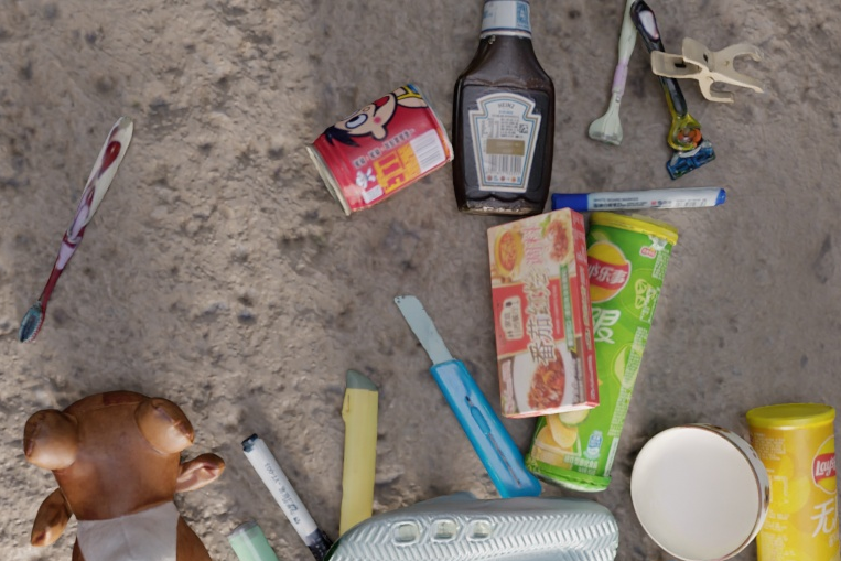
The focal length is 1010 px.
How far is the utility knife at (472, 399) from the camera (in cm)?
82.2
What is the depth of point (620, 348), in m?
0.771
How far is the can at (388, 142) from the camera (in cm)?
76.3
